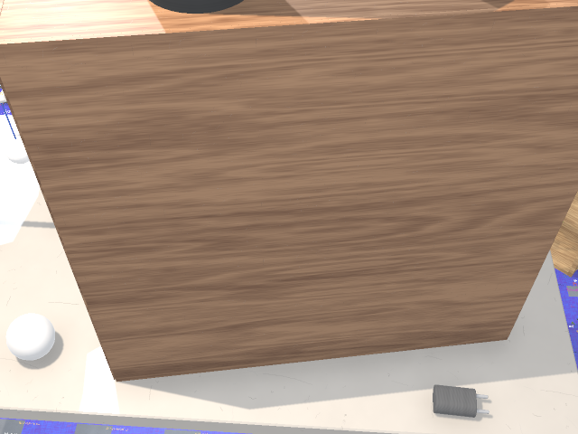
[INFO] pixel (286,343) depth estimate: 83 centimetres
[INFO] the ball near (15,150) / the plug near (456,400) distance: 59 centimetres
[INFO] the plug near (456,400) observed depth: 81 centimetres
